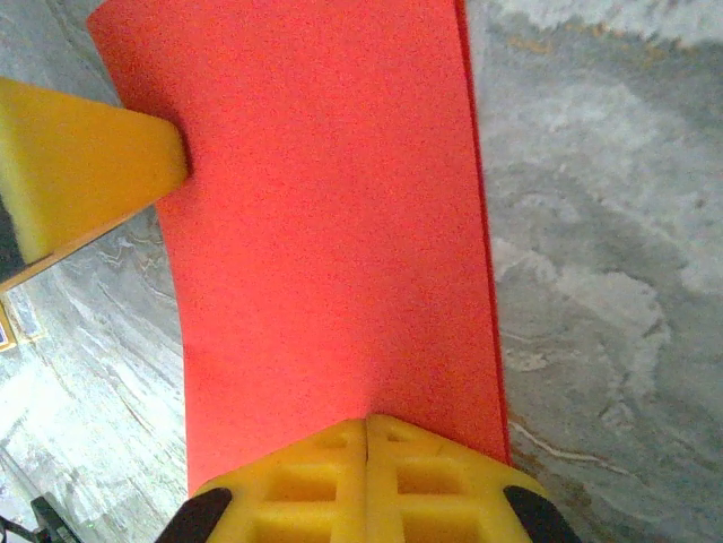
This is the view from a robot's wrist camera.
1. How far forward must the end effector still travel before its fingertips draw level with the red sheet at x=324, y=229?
12 mm
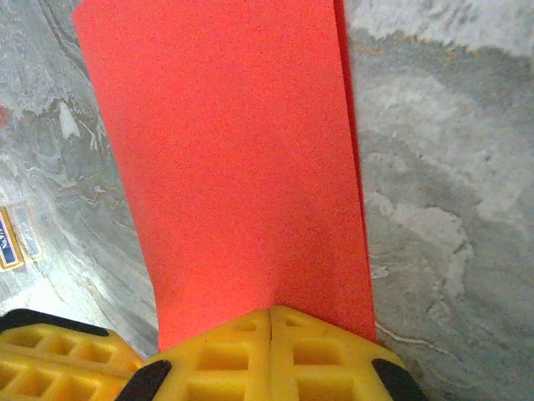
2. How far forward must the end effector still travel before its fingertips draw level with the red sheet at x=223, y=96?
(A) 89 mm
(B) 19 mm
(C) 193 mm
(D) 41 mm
B
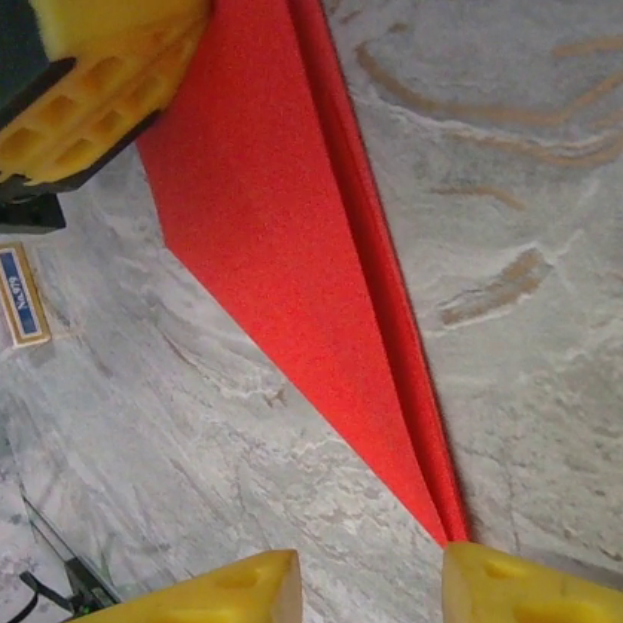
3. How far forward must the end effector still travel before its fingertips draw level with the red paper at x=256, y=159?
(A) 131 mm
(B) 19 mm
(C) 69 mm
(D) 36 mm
C
